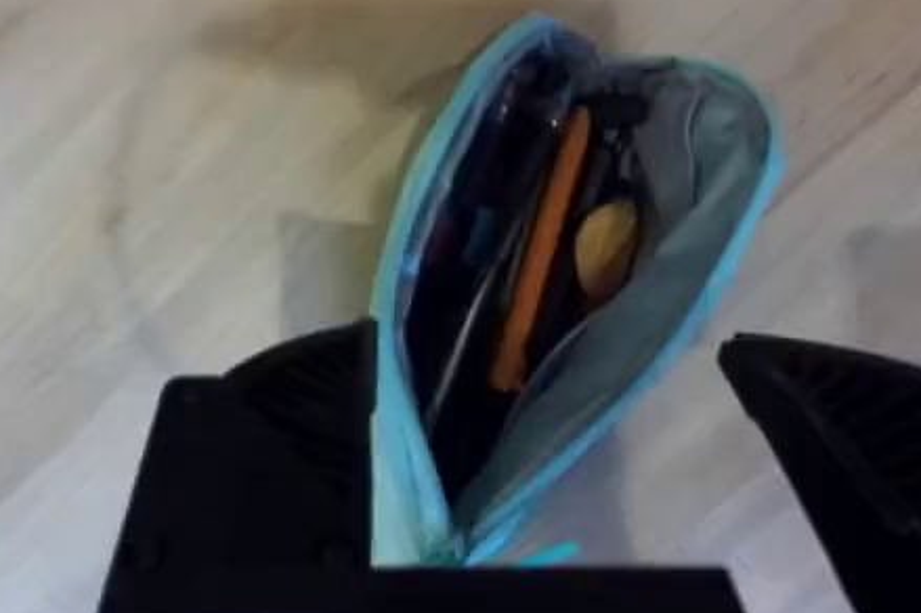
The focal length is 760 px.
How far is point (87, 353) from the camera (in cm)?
34.7
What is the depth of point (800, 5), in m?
0.321
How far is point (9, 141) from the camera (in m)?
0.333
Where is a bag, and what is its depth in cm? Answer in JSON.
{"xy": [705, 139], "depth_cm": 27.2}
